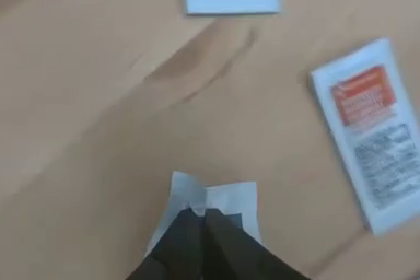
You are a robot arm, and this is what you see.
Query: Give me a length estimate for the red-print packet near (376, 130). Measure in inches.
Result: 2.5 in
